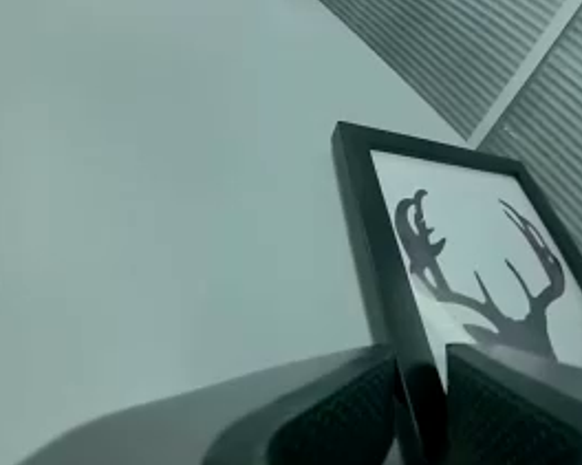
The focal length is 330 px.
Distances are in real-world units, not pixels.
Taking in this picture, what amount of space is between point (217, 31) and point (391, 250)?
9.47 inches

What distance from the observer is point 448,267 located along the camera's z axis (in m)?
0.138

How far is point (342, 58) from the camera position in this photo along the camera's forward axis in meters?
0.284

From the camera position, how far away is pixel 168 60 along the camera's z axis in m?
0.225

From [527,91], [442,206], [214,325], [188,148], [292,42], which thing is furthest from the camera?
[527,91]

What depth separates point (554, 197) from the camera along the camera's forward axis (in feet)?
1.809

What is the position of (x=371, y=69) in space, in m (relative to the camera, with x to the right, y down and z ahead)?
(0.068, -0.153, 0.284)

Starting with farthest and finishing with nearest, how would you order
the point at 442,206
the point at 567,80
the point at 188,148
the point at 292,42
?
the point at 567,80 > the point at 292,42 > the point at 188,148 > the point at 442,206

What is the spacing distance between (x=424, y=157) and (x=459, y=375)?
0.127m

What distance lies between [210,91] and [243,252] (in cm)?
11.9

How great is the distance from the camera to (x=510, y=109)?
1.907ft

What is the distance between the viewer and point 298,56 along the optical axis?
268 mm

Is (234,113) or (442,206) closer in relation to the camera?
(442,206)

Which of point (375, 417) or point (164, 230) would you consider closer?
point (375, 417)

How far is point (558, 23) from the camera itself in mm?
408

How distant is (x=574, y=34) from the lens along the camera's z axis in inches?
15.52

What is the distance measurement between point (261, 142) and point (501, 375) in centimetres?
17.1

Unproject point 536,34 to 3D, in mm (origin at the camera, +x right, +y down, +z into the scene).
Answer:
(468, -401, 463)

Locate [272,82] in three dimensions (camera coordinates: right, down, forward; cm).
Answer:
(-1.8, -10.8, 23.6)

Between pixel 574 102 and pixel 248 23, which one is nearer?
pixel 248 23

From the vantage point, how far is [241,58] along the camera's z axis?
247 millimetres

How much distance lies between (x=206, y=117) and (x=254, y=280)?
0.350ft

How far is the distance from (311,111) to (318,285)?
0.130 m
